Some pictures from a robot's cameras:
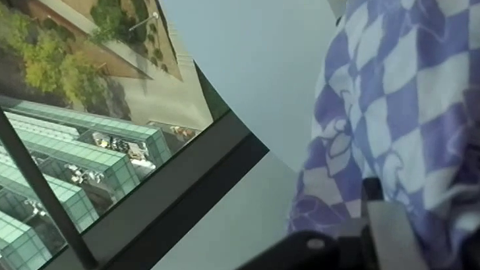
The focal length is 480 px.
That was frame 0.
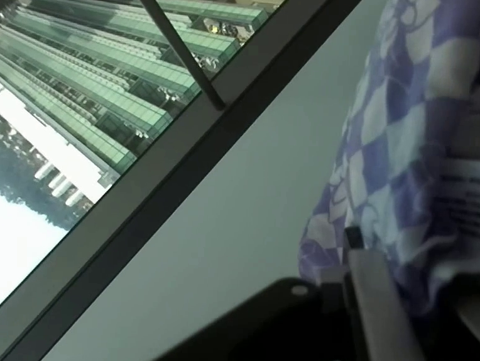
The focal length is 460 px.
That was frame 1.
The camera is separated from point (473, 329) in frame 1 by 0.09 meters.
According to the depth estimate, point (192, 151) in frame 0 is 1.81 meters from the camera.
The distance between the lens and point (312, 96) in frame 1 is 1.45 meters.
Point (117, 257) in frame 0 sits 1.46 meters from the camera.
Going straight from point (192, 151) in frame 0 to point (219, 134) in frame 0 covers 0.12 meters.
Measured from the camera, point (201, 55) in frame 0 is 0.84 meters away.
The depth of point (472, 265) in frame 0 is 0.10 meters.
